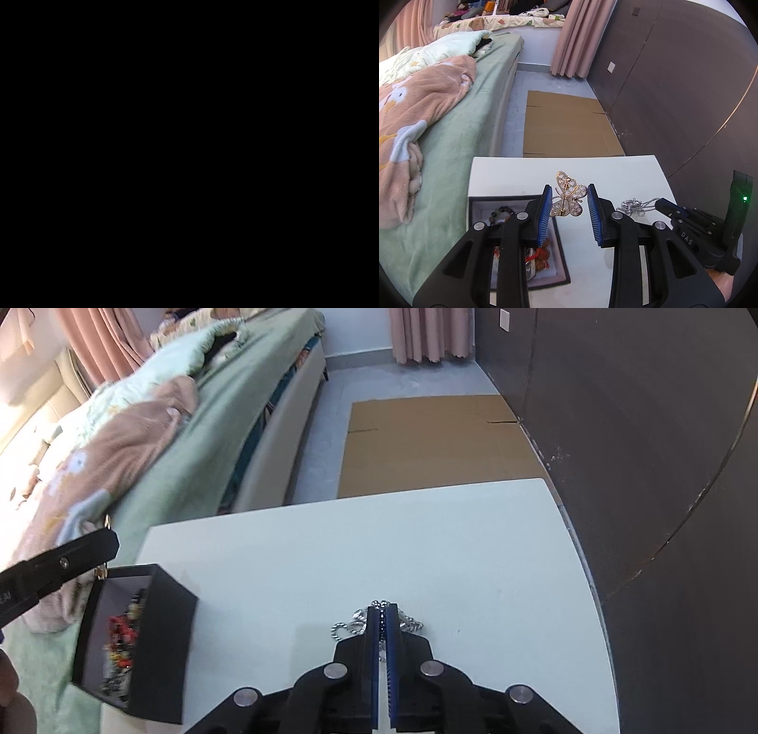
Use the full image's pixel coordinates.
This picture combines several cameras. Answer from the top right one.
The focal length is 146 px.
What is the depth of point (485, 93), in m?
0.373
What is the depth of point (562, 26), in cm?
103.2
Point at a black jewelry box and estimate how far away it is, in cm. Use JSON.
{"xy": [519, 201], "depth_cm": 16.9}
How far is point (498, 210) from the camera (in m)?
0.171
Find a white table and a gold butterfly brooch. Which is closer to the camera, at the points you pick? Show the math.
White table: pixel (615, 170), depth ~ 30.3 cm
Gold butterfly brooch: pixel (568, 198), depth ~ 13.8 cm
Comparison: 13.8 < 30.3
Closer to the camera: gold butterfly brooch
